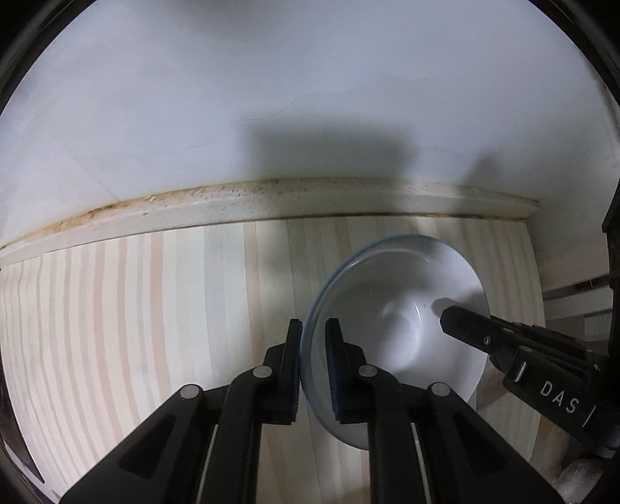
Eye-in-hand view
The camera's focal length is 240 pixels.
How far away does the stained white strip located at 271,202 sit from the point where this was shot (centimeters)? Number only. 22.9
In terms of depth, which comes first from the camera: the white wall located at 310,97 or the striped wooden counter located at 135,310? white wall
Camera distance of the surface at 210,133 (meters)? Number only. 0.149
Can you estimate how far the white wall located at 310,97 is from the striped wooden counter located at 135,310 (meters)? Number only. 0.262
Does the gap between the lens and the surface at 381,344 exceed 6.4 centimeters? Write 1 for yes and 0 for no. 1
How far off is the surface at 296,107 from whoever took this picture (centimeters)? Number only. 13.7
